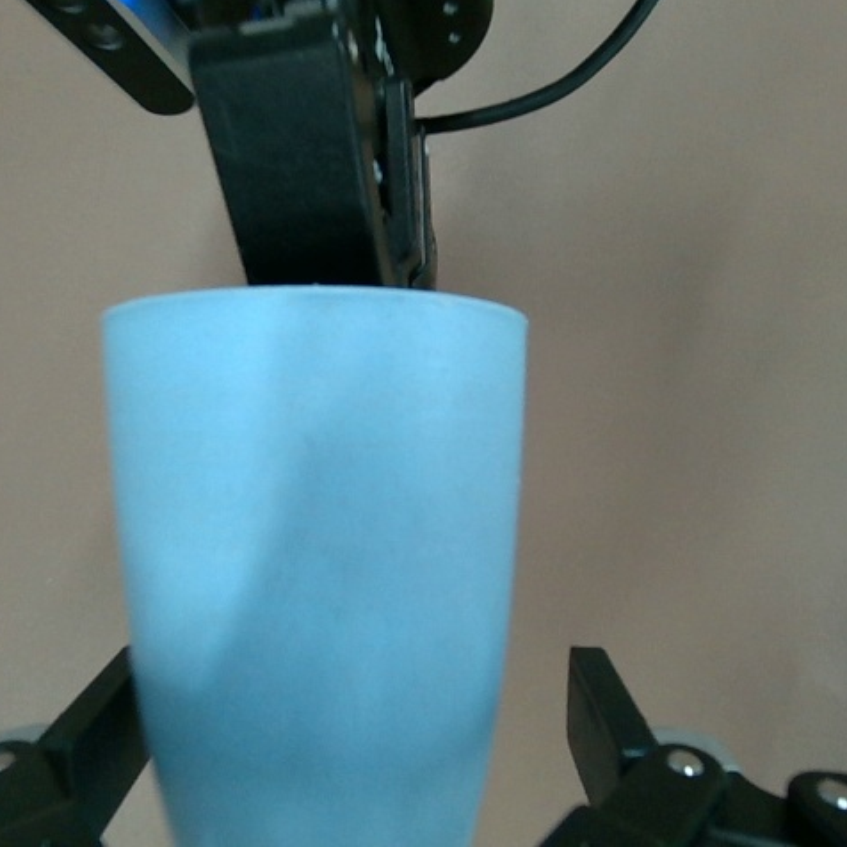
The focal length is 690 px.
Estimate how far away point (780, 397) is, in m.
0.507
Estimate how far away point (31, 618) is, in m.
0.419
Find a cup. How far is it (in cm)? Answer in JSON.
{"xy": [317, 438], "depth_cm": 10.6}
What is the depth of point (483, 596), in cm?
12.1
